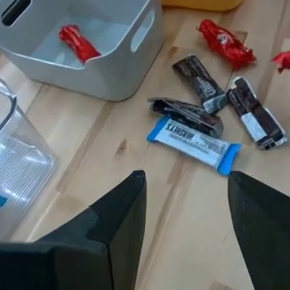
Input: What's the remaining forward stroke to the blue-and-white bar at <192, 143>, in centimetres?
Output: 17.0 cm
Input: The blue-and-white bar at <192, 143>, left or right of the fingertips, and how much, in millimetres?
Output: 20 mm right
